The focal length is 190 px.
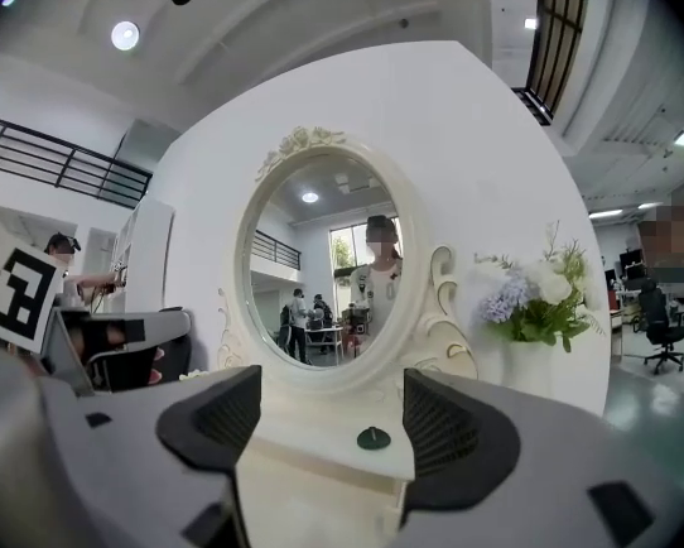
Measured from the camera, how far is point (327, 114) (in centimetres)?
50.5

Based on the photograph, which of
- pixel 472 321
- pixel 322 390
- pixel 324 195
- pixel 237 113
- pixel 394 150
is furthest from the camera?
pixel 237 113

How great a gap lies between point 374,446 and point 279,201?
64.4 cm

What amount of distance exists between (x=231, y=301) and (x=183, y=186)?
1090 millimetres

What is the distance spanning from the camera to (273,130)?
600 millimetres

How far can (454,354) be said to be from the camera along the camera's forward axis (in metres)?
0.289

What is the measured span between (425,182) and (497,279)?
24.2 centimetres

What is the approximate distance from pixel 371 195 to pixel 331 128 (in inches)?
9.06

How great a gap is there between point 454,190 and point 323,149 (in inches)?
13.56

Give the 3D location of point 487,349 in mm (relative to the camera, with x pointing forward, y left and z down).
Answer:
(289, -268, 135)

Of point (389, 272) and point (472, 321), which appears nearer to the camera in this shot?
point (472, 321)

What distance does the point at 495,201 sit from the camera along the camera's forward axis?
319mm

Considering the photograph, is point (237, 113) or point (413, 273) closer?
point (413, 273)

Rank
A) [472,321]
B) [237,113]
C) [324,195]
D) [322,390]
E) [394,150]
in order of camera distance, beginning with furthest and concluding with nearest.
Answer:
[237,113]
[324,195]
[394,150]
[322,390]
[472,321]

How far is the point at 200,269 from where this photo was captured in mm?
738

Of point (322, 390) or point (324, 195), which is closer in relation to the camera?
point (322, 390)

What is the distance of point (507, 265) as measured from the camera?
10.07 inches

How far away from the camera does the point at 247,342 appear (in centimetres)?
44.8

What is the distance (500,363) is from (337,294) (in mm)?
372

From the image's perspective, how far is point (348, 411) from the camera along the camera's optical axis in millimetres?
335

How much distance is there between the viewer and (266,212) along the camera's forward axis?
0.571m

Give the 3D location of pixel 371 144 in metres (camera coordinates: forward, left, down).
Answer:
(0.404, -0.073, -0.308)

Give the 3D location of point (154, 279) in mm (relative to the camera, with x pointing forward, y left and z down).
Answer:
(909, 1204, 28)
